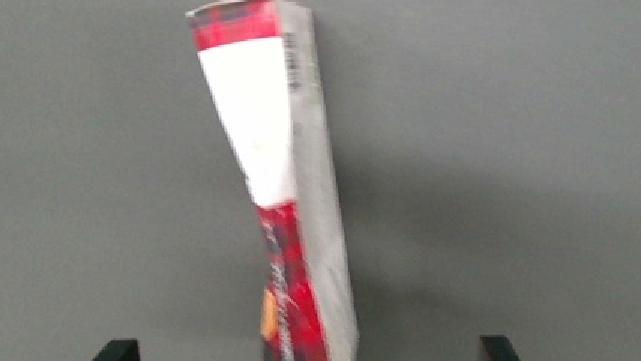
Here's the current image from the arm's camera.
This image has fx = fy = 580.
[INFO] fingertip distance (the box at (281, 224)): 4in
